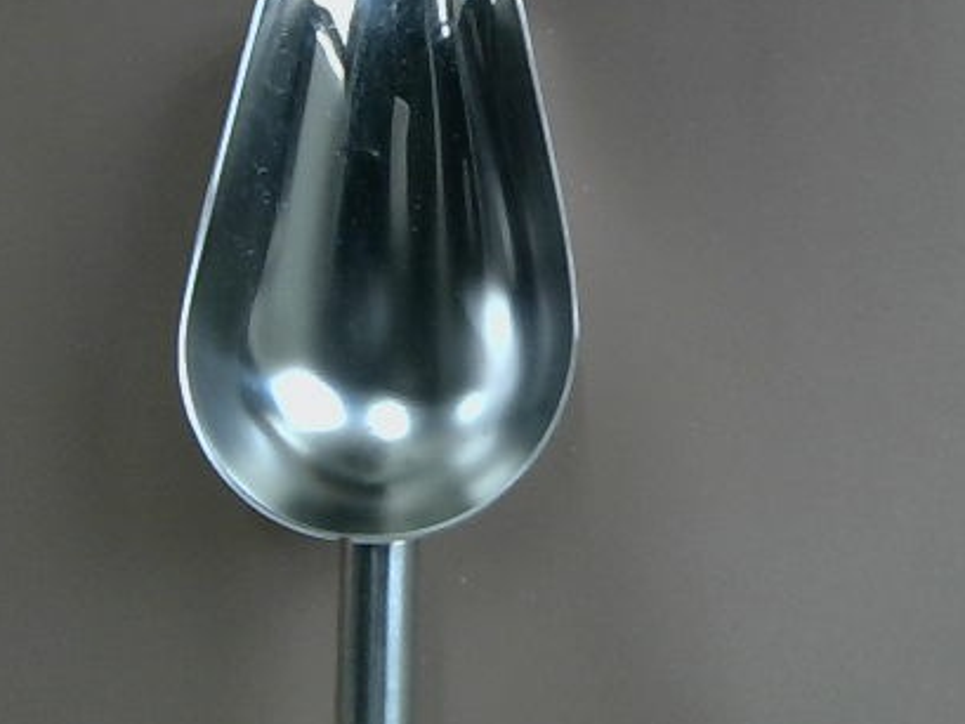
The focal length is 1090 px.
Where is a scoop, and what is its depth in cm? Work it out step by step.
Location: (381, 317)
Opposite edges: (180, 373), (569, 373)
Apparent size = 569 − 180 = 389 px
True size ≈ 9.3 cm
Depth = focal length × true size / apparent size = 1090 × 9.3 / 389 = 26.1 cm
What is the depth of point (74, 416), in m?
0.29
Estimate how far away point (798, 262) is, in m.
0.28
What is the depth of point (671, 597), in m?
0.28
